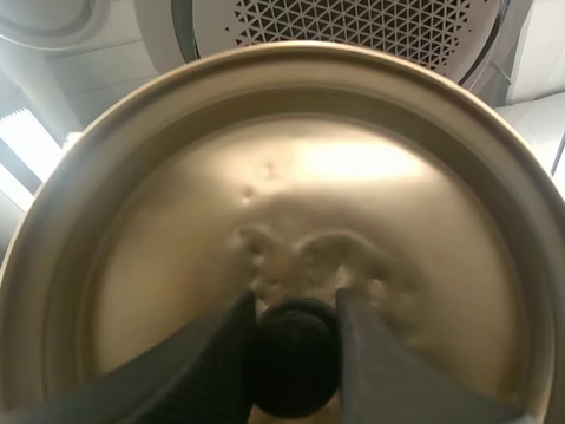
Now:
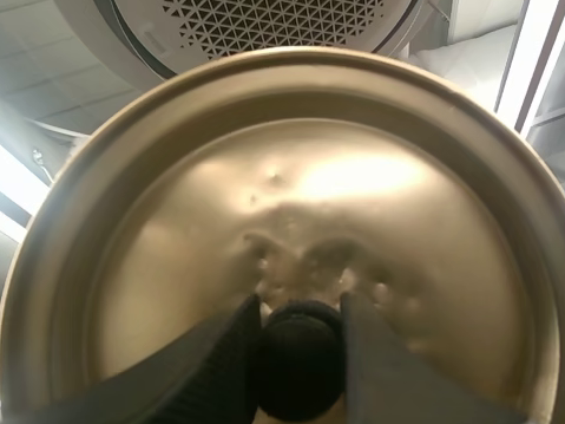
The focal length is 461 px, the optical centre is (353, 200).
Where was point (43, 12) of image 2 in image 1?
[130, 50]
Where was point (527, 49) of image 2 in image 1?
out of view
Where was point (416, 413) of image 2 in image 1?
on the gripper
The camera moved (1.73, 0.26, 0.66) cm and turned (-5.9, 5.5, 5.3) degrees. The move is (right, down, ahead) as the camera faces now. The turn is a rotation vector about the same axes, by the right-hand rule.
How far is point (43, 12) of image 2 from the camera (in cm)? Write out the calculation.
Same point in image 1: (130, 50)
Lens distortion: small
Corrected for the turn = (130, 50) rotated by (5.9, -5.5, -5.3) degrees = (45, 11)
Parallax in x = 45 - 43 = 2 px, too small to triangulate
Depth by eye ≈ 208.7 cm
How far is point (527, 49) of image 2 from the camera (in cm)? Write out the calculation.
Same point in image 1: out of view, so can't triangulate
Depth by eye ≈ 189.6 cm
